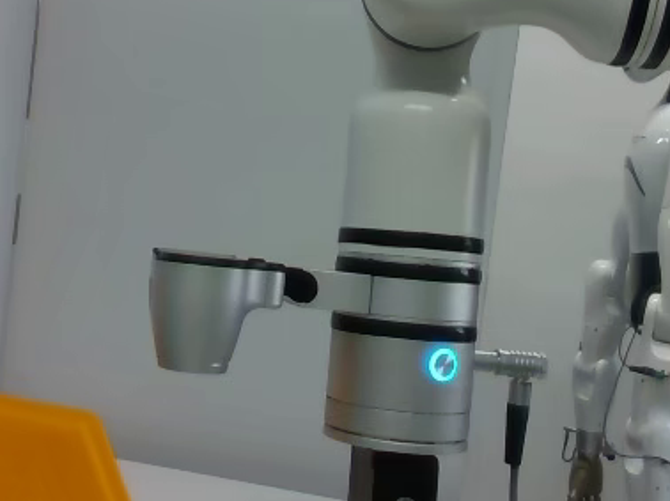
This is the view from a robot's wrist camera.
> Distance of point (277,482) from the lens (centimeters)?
87.9 cm
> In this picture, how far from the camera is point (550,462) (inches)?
93.6 in
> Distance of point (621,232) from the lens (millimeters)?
2134 mm
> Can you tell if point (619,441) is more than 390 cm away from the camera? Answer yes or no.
no
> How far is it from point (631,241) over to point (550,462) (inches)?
23.7 in
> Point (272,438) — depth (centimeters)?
87.8 cm
